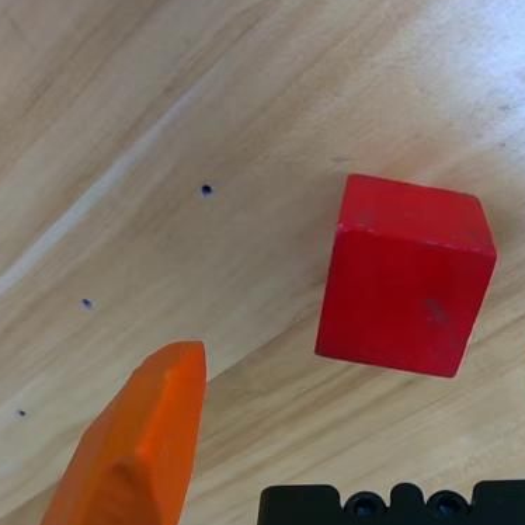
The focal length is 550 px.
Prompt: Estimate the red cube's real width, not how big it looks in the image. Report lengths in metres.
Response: 0.039m.

